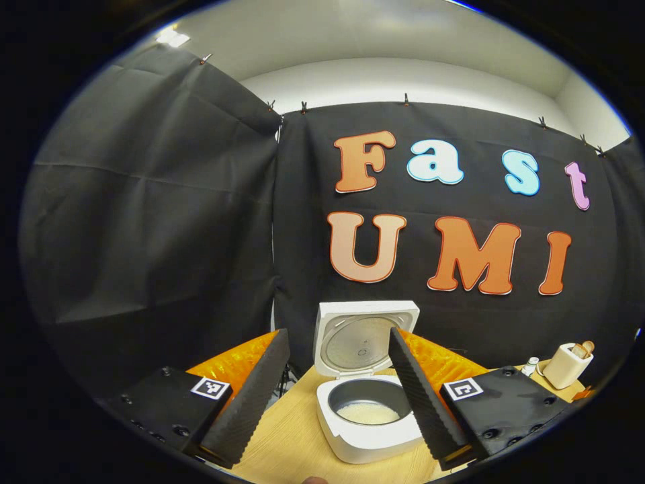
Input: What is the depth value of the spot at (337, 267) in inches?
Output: 34.9
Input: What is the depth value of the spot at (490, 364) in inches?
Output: 22.0
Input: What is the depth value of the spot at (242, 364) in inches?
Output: 3.7
